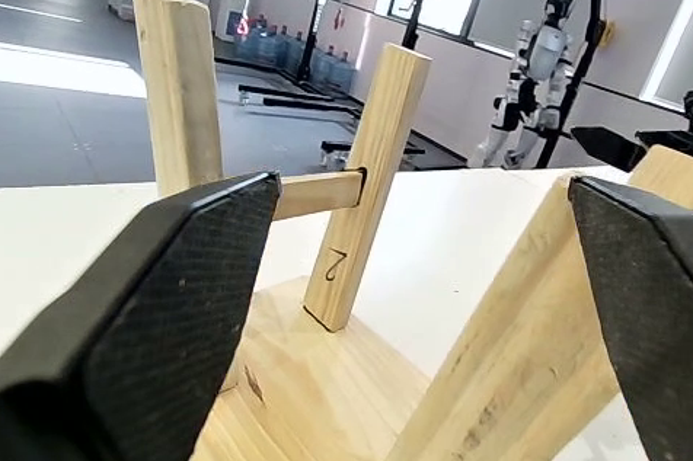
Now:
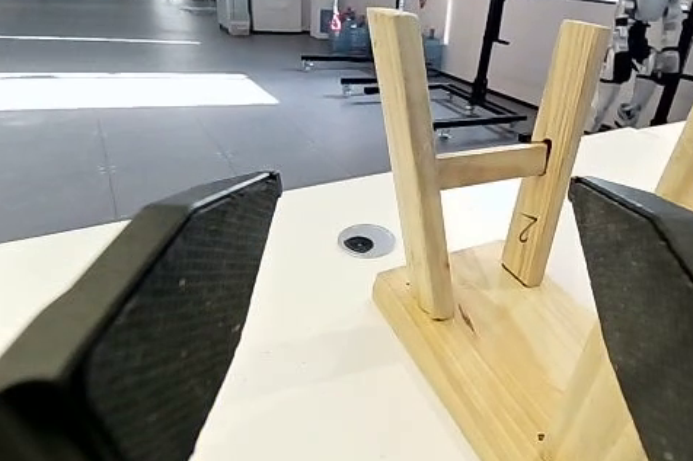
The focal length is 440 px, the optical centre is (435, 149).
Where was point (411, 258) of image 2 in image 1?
hidden
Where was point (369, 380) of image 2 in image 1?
hidden
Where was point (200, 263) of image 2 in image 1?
on the gripper
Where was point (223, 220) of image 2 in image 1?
on the gripper
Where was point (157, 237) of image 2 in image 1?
on the gripper
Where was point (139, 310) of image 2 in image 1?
on the gripper
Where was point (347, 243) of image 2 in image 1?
hidden
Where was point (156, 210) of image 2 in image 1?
on the gripper
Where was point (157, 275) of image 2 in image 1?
on the gripper
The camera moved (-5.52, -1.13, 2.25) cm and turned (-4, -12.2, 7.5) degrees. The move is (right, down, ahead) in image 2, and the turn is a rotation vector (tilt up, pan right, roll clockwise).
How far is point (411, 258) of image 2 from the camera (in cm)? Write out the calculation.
Same point in image 1: hidden, so can't triangulate
Depth by eye ~ 29.2 cm
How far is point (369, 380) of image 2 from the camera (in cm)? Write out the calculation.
Same point in image 1: hidden, so can't triangulate
Depth by eye ~ 28.9 cm
